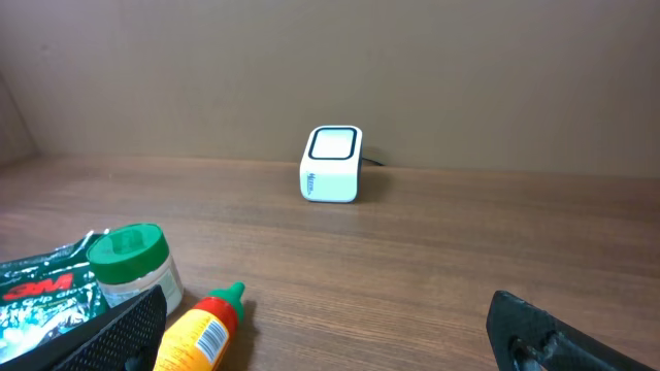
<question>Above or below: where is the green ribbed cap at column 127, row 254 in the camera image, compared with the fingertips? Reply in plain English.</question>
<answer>The green ribbed cap at column 127, row 254 appears above the fingertips in the camera image.</answer>
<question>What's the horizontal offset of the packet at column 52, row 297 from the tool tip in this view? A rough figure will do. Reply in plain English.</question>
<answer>The lateral move that lines the hand up with the packet at column 52, row 297 is 11 inches to the left.</answer>
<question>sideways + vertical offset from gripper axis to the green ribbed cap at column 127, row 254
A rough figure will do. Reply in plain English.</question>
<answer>In the gripper frame, pointing the fingers straight at the green ribbed cap at column 127, row 254 calls for a shift of 7 inches to the left and 4 inches down.</answer>
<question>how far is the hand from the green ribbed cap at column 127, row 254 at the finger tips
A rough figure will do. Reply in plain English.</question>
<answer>Distance from the fingertips to the green ribbed cap at column 127, row 254: 11 inches.</answer>
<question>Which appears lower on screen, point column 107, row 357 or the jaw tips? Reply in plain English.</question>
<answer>In the shot, point column 107, row 357 appears lower than the jaw tips.</answer>
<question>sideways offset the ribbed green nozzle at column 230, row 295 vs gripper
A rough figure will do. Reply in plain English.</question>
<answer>The lateral move that lines the hand up with the ribbed green nozzle at column 230, row 295 is 4 inches to the left.</answer>
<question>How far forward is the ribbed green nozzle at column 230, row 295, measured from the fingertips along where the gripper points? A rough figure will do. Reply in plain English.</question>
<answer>Counting only the direction the gripper points, the ribbed green nozzle at column 230, row 295 is ahead of the jaw tips by 7 inches.</answer>
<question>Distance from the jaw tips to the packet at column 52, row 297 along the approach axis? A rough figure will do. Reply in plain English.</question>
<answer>The approach-axis offset between the TCP and the packet at column 52, row 297 is 8 inches.</answer>
